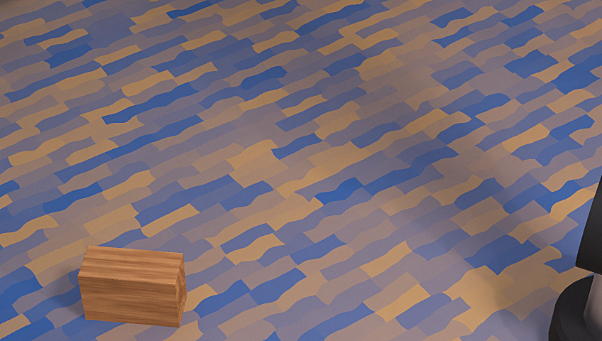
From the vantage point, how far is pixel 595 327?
0.872m

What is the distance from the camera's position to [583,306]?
902mm

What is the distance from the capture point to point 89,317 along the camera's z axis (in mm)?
929

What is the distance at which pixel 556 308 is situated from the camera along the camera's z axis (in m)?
0.904

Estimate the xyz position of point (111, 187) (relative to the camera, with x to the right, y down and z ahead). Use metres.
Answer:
(-0.184, 0.017, 1.055)

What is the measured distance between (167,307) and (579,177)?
0.433 m

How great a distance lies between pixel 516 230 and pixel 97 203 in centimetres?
39.7

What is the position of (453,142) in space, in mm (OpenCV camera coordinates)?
(156, -29, 1111)

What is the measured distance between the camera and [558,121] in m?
1.138

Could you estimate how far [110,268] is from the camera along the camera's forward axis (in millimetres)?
902

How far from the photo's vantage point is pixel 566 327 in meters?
0.886

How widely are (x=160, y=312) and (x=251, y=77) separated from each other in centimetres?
35.8

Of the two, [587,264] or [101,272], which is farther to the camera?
[101,272]

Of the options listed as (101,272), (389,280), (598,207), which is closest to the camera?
(598,207)

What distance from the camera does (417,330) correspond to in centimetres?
92.7

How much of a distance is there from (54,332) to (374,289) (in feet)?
0.914

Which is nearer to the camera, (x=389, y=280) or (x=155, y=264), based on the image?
(x=155, y=264)

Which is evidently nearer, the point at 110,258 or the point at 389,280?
the point at 110,258

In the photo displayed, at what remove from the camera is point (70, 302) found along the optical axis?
3.103ft

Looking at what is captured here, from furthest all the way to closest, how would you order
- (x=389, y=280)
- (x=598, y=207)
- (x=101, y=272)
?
(x=389, y=280), (x=101, y=272), (x=598, y=207)

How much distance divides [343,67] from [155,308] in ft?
1.338

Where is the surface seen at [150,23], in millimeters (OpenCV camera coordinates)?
(-175, -170, 1264)

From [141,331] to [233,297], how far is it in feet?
0.282
